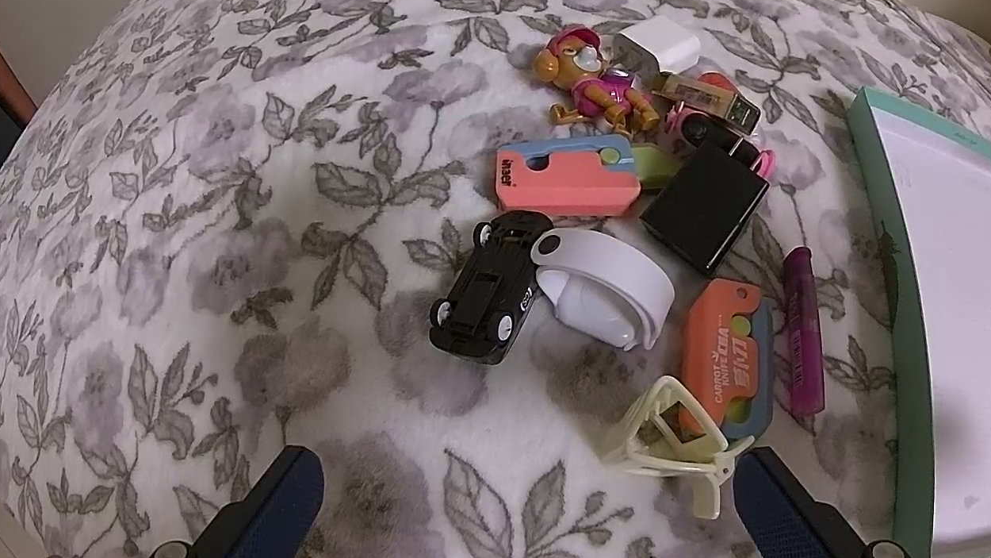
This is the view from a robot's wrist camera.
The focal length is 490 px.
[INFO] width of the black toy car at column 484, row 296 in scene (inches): 1.4
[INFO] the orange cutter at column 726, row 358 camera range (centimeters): 18.6
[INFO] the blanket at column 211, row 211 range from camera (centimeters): 25.4
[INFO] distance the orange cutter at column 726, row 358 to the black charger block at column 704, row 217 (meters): 0.062
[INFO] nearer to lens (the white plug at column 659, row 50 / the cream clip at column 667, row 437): cream clip
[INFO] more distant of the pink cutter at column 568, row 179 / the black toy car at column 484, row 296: pink cutter
